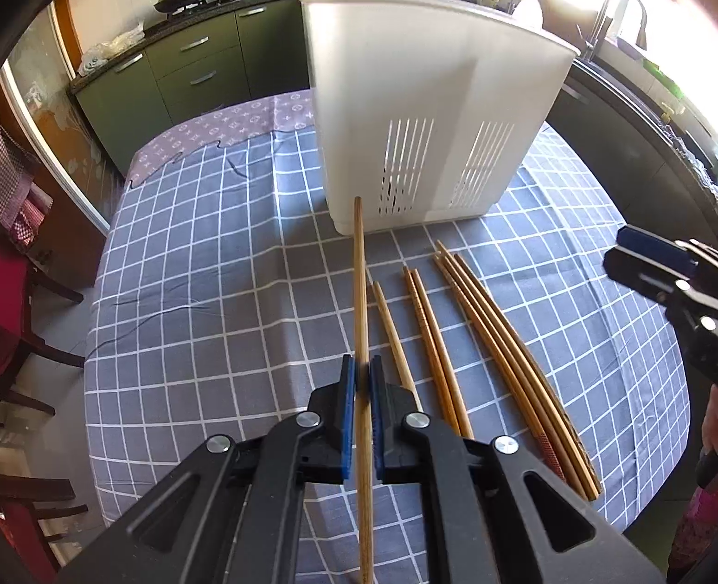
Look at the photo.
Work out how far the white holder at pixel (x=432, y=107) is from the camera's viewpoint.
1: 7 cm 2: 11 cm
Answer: 2
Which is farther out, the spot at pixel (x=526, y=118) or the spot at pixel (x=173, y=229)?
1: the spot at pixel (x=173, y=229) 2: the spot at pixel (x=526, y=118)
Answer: 1
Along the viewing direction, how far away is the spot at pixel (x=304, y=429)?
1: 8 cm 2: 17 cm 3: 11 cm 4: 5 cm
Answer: 1
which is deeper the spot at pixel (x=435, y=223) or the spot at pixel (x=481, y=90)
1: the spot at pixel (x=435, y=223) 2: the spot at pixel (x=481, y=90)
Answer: 1
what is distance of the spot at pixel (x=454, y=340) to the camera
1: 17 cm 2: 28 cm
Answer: 1
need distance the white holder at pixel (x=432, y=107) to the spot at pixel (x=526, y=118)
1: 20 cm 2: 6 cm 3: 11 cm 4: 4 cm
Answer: 2
